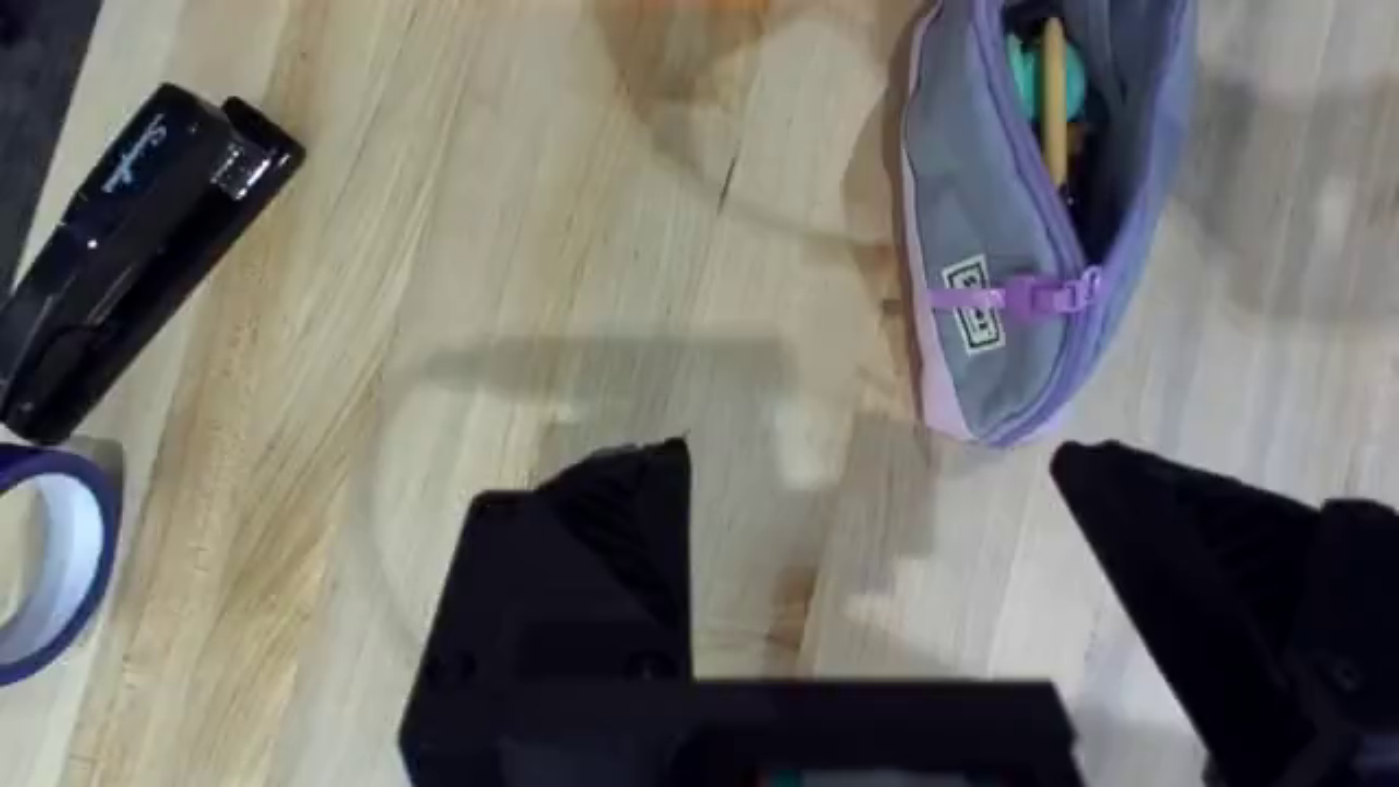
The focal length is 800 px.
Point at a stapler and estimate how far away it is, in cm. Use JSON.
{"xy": [132, 241], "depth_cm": 34.1}
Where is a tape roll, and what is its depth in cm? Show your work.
Location: (51, 560)
Opposite edges: (60, 451), (60, 654)
Span in pixels = 654 - 451 = 203 px
Actual span: about 9.1 cm
Depth = focal length * actual span / span in pixels = 800 * 9.1 / 203 = 35.9 cm
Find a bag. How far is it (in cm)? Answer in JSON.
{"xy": [1028, 241], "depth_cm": 30.6}
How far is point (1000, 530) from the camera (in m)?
0.391
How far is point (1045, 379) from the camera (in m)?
0.313
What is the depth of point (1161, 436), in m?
0.396
